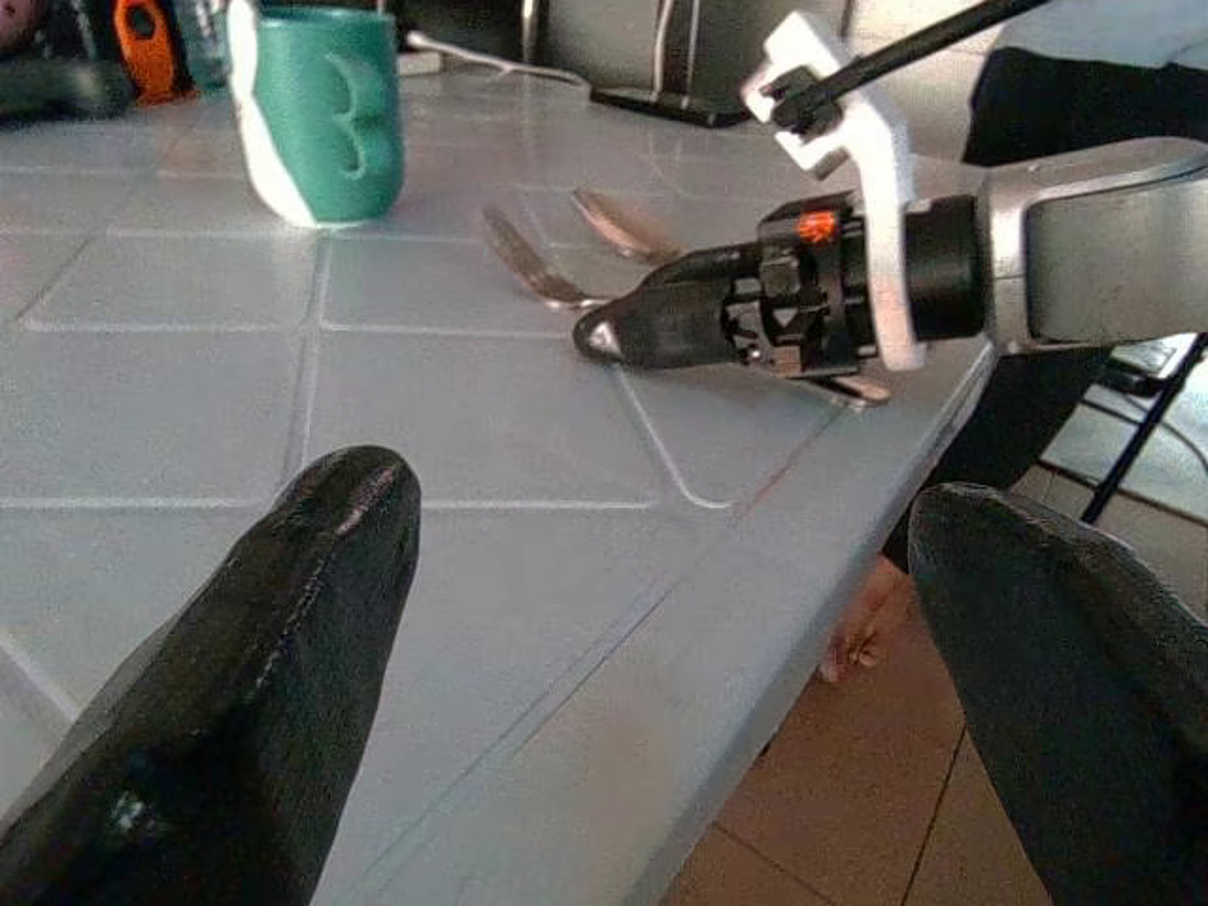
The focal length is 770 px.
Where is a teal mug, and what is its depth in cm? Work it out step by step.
Position in the image: (312, 67)
Opposite edges: (238, 116), (396, 105)
Size in pixels = √((396 − 238)² + (116 − 105)²) = 158 px
True size ≈ 7.1 cm
Depth = focal length × true size / size in pixels = 770 × 7.1 / 158 = 34.6 cm
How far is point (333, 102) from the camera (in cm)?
33.6
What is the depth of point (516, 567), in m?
0.19
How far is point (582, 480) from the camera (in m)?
0.22
